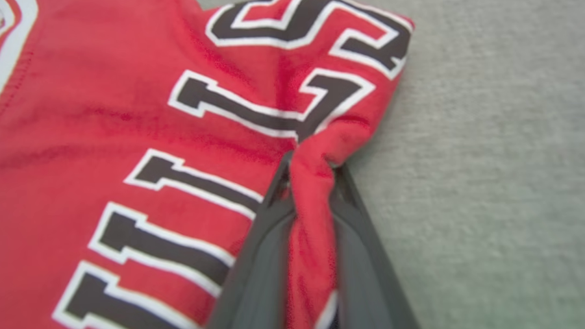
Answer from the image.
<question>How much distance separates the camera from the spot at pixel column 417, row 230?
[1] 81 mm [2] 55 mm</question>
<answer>[1]</answer>
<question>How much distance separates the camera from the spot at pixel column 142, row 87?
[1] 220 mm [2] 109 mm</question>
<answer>[2]</answer>
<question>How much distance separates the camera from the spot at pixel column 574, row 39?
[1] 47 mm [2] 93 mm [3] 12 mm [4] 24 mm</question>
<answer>[2]</answer>
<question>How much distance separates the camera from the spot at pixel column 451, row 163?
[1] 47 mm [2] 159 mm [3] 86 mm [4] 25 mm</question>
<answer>[3]</answer>
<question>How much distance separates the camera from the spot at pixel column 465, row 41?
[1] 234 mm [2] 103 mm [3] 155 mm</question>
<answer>[2]</answer>
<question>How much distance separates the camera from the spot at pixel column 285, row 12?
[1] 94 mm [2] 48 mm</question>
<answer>[1]</answer>
